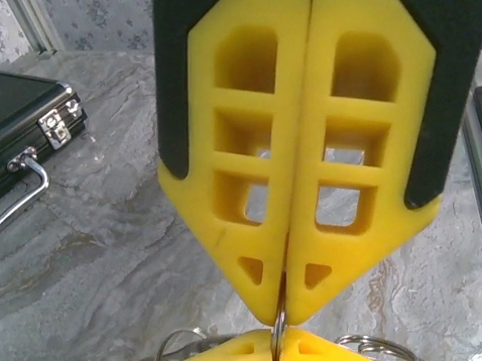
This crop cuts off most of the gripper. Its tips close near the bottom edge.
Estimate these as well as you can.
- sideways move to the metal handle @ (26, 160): 10 inches left.
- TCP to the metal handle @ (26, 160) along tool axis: 13 inches.
